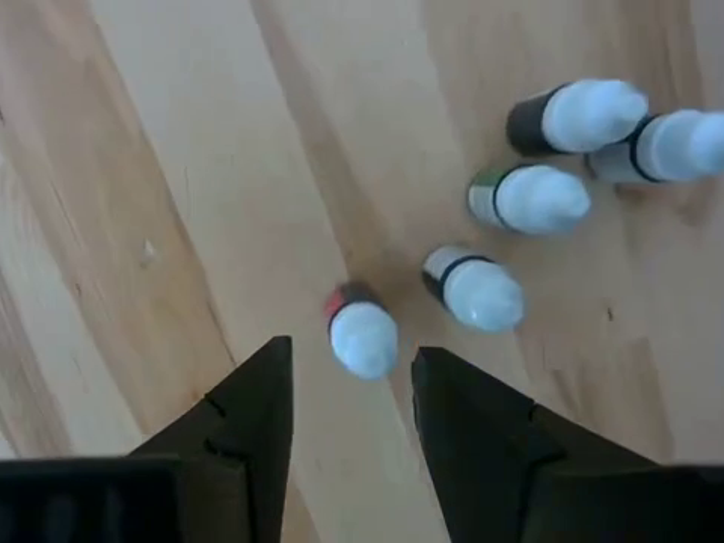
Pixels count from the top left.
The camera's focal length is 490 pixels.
Input: Would nudging the small bottle seen at [584, 115] leftward in the camera's view give it more room from the white cap seen at [362, 325]?
Output: no
Input: A sideways reach starts at the small bottle seen at [584, 115] and ends at the white cap seen at [362, 325]. Which image direction is that, right or left?
Output: left
